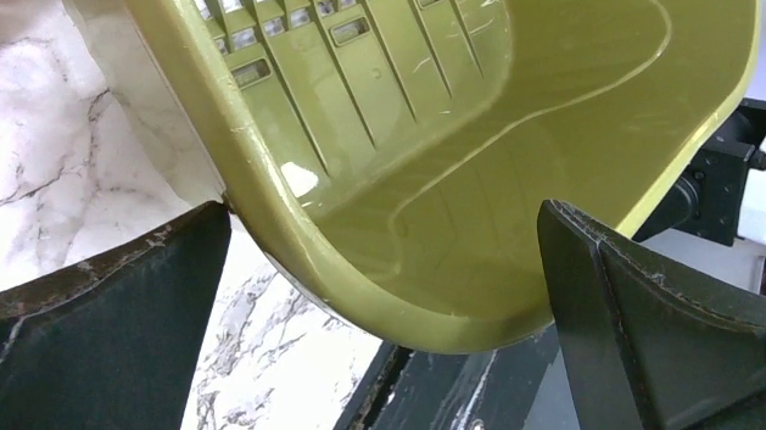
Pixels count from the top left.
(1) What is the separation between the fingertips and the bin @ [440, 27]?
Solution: 17.2 centimeters
